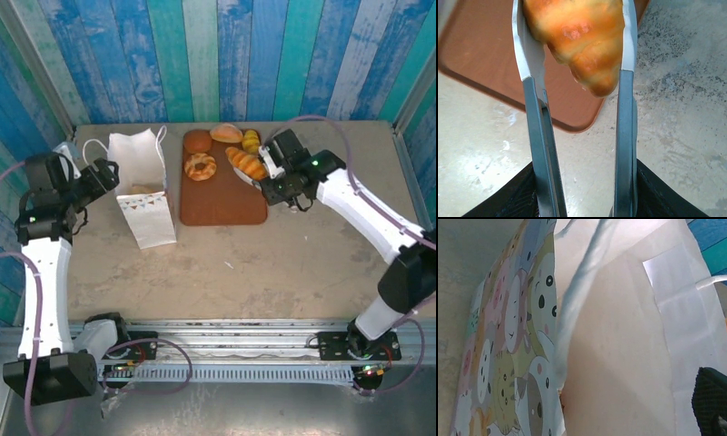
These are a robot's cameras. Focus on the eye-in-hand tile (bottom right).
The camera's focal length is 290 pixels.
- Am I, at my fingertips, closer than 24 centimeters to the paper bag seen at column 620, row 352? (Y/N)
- Y
